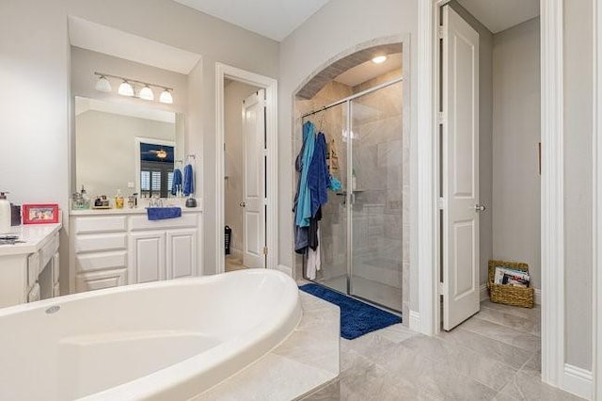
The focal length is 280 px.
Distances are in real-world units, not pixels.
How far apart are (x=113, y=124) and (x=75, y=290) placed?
5.47 feet

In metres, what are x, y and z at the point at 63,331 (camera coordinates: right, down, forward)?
(-1.01, 0.56, 1.20)

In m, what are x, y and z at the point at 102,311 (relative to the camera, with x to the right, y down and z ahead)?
(-0.93, 0.52, 1.33)

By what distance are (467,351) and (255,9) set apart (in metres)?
3.38

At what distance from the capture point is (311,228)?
299cm

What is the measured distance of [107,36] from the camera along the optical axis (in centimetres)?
256

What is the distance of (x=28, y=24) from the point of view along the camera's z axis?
216 centimetres

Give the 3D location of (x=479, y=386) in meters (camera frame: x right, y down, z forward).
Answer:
(0.90, 0.94, 1.43)

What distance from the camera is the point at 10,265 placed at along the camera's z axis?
119cm

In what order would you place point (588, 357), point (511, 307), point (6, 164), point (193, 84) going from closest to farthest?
point (588, 357), point (6, 164), point (511, 307), point (193, 84)

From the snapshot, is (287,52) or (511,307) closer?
(511,307)

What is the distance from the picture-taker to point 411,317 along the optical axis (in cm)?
206

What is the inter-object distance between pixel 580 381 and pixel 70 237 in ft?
11.2

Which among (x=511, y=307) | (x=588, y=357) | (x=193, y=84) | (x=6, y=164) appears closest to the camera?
(x=588, y=357)

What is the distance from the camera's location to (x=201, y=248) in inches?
113

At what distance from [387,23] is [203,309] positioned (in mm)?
2394

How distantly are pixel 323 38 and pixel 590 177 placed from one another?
2383 mm

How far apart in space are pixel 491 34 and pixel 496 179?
144cm

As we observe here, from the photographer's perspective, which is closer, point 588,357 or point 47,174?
point 588,357

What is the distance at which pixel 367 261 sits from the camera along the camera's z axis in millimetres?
3064

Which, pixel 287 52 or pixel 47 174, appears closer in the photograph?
pixel 47 174

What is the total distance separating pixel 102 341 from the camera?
1312 mm

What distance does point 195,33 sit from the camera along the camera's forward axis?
112 inches
